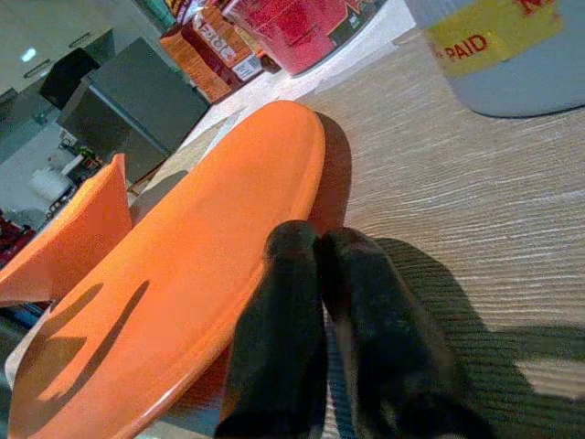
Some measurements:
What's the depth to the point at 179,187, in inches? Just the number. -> 12.6
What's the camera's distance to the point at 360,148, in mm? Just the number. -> 161
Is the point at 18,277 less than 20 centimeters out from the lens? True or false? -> False.
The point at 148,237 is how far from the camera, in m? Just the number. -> 0.293
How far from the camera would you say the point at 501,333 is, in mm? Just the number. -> 73
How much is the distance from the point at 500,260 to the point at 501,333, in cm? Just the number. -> 1.7
